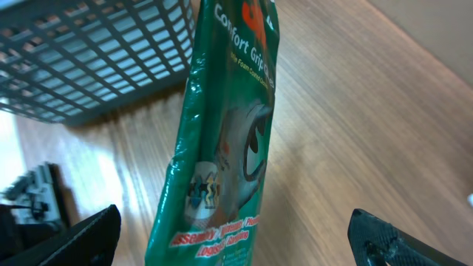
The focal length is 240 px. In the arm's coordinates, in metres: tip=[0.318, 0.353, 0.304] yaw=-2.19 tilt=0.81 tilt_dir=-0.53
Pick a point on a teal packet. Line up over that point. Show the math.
Teal packet: pixel (202, 191)
Spot straight below the gripper: (253, 225)
Gap right in the image ≈ -0.018 m
Gap up in the image ≈ 0.014 m
Image right, in the arm's axes = (cos(yaw), sin(yaw)) = (cos(-2.19), sin(-2.19)) = (-0.580, -0.814)
Image up, in the arm's axes = (-sin(yaw), cos(yaw)) = (0.814, -0.580)
Move = gap right × image right + gap up × image up = -0.018 × (-0.580, -0.814) + 0.014 × (0.814, -0.580) = (0.022, 0.007) m
Target = tip + move = (0.318, 0.353) + (0.022, 0.007) = (0.340, 0.360) m
Distance to move = √(0.022² + 0.007²) = 0.023 m
Already lined up (within 0.02 m)? 0.023 ≥ 0.02, so no
